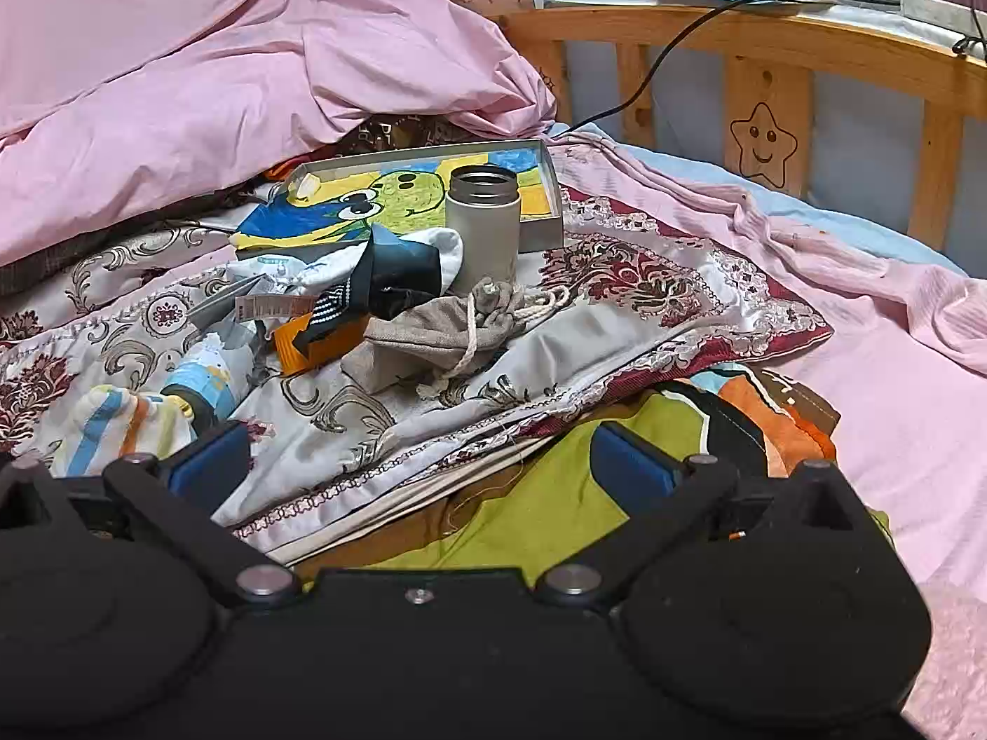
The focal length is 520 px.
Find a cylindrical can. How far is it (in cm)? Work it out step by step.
Pixel: (482, 197)
Edges: (456, 230), (519, 227)
Size in pixels = √((519 - 456)² + (230 - 227)²) = 63 px
Physical size ≈ 5.0 cm
Depth = focal length × physical size / size in pixels = 520 × 5.0 / 63 = 41.3 cm
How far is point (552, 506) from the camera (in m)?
0.197
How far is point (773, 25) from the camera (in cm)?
41.6
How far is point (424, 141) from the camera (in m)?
0.805
